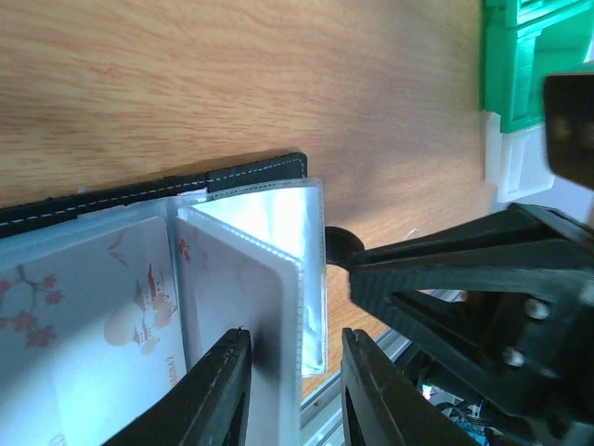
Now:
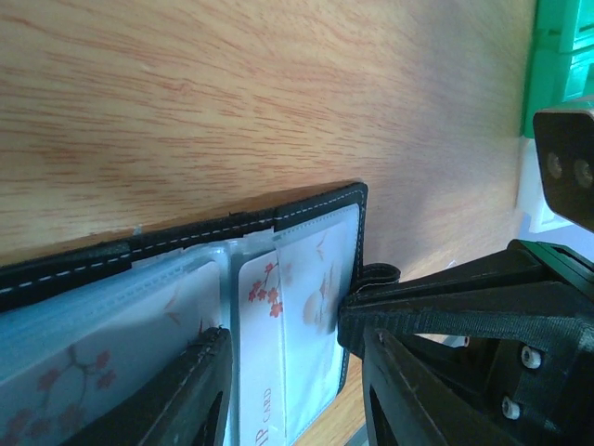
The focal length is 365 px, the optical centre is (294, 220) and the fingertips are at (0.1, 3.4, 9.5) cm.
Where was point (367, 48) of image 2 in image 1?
[290, 31]
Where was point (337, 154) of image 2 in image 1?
[270, 127]
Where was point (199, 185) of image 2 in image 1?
[135, 153]
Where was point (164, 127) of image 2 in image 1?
[98, 104]
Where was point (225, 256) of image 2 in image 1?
[160, 211]
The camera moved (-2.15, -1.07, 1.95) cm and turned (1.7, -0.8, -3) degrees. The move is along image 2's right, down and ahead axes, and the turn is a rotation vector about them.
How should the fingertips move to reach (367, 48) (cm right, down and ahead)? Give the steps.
Same point in image 1: (290, 31)
Lens distortion: small
Without the rotation = (290, 31) rotated by (-1.7, 0.8, 3) degrees = (305, 45)
Disparity in x = 305 - 367 = -62 px
Pixels from centre = 305 - 294 = 11 px
Depth = (focal length * move right - pixels from centre * move ahead) / disparity = (365 * (-2.15) - 11 * 1.95) / (-62) = (-784.75 - 21.45) / (-62) = -806.2 / (-62) = 13.0 cm
Right of the camera = (x - centre x) * depth / focal length = (367 - 294) * 13.0 / 365 = 2.6 cm
Down from the camera = (y - centre y) * depth / focal length = (48 - 220) * 13.0 / 365 = -6.1 cm
From the fingertips = (right, down, depth) - fingertips = (2.6, -6.1, 13.0) - (0.1, 3.4, 9.5) = (2.5, -9.5, 3.5) cm
Between the fingers? no
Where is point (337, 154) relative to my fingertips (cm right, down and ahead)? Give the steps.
Same point in image 1: (270, 127)
Lens distortion: small
Without the rotation = (270, 127) rotated by (-1.7, 0.8, 3) degrees = (280, 138)
Disparity in x = 280 - 337 = -57 px
Pixels from centre = 280 - 294 = -14 px
Depth = (focal length * move right - pixels from centre * move ahead) / disparity = (365 * (-2.15) - (-14) * 1.95) / (-57) = (-784.75 - (-27.3)) / (-57) = -757.45 / (-57) = 13.3 cm
Right of the camera = (x - centre x) * depth / focal length = (337 - 294) * 13.3 / 365 = 1.6 cm
Down from the camera = (y - centre y) * depth / focal length = (154 - 220) * 13.3 / 365 = -2.4 cm
From the fingertips = (right, down, depth) - fingertips = (1.6, -2.4, 13.3) - (0.1, 3.4, 9.5) = (1.5, -5.8, 3.8) cm
Between the fingers? no
